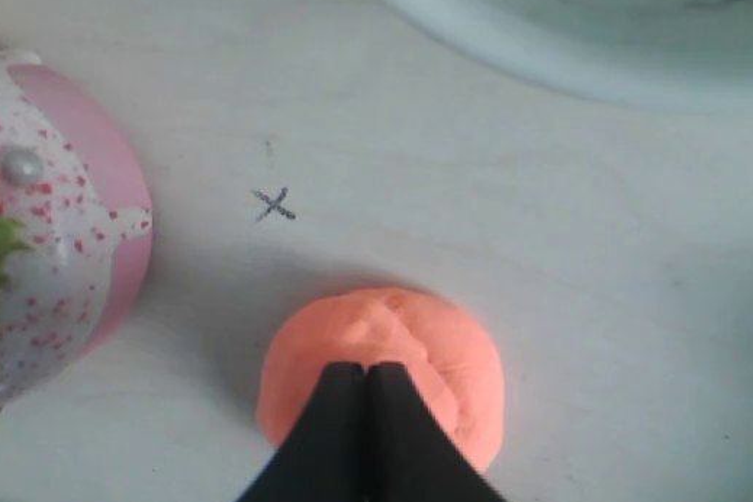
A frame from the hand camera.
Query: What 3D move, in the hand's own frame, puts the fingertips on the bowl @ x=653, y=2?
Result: Right by 47 mm, then up by 65 mm, then forward by 22 mm
